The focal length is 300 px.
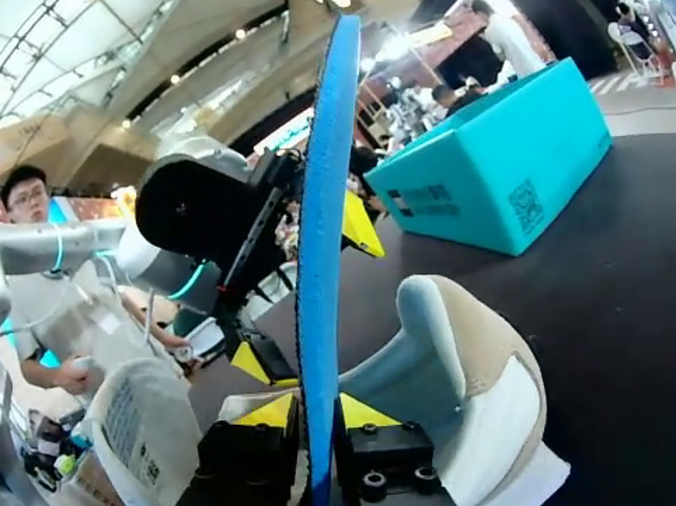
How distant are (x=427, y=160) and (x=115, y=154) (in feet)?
21.966

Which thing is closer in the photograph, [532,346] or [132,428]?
[132,428]

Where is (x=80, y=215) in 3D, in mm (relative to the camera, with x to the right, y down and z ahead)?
(-3800, -717, 3155)

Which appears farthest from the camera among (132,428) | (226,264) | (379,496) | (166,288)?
(166,288)

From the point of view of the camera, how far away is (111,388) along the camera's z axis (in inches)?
3.17

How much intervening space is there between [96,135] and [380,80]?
583.7 centimetres

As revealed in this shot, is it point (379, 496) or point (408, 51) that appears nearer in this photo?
point (379, 496)

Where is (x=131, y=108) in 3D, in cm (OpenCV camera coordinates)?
(-404.6, -309.8, 437.2)

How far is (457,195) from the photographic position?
0.310 metres

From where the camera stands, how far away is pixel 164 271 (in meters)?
0.319

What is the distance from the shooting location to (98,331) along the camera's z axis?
24.81 inches

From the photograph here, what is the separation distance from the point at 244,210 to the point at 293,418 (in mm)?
153

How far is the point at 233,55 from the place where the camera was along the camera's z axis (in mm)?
5071

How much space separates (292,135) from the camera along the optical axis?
6459 millimetres

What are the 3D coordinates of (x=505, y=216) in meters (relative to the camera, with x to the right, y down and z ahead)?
(0.165, -0.040, 0.258)

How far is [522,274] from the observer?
242 millimetres

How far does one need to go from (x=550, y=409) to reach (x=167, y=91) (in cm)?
687.0

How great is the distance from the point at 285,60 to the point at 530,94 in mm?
7018

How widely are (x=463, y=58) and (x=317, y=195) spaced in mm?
6149

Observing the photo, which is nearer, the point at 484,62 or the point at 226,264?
the point at 226,264

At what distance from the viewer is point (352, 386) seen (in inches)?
5.34

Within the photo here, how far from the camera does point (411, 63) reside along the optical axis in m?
5.018

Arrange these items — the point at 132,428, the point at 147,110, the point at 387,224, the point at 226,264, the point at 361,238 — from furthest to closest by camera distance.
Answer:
the point at 147,110 → the point at 387,224 → the point at 226,264 → the point at 361,238 → the point at 132,428
